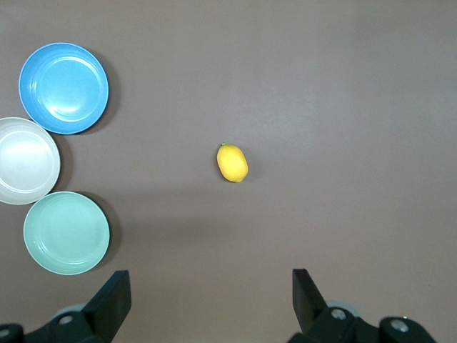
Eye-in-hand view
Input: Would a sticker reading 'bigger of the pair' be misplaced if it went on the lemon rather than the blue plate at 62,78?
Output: Yes
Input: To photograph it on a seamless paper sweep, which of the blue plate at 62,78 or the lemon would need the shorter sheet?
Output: The lemon
